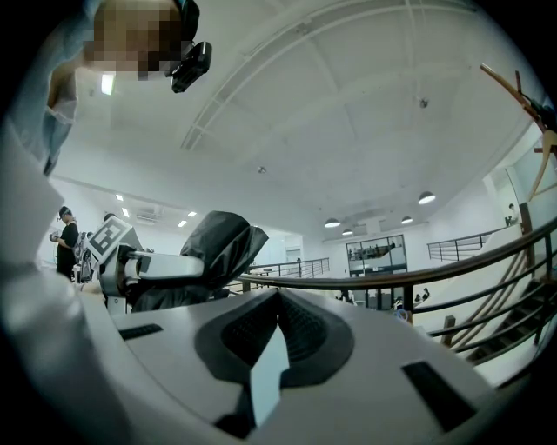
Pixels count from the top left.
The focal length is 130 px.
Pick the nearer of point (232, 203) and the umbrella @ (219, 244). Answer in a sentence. The umbrella @ (219, 244) is closer to the camera.
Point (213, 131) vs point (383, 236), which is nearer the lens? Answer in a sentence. It's point (213, 131).
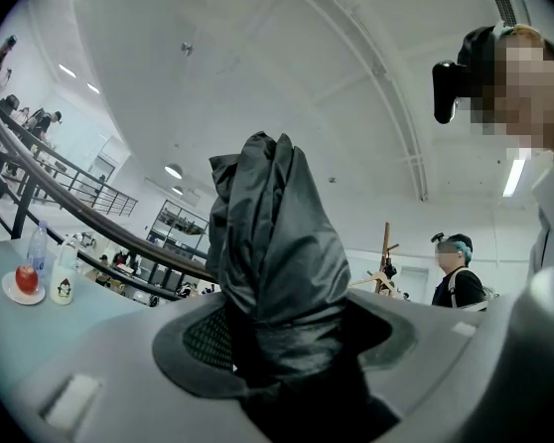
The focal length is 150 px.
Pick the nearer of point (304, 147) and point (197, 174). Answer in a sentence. Point (304, 147) is closer to the camera.
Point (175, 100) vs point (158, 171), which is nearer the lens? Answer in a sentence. It's point (175, 100).
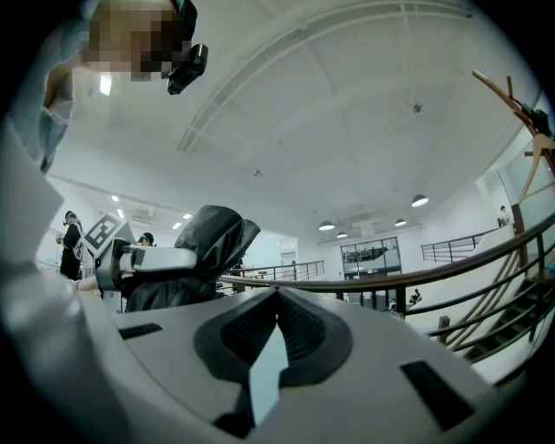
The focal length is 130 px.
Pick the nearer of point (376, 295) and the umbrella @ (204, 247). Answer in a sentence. The umbrella @ (204, 247) is closer to the camera.
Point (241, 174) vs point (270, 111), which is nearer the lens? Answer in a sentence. It's point (270, 111).
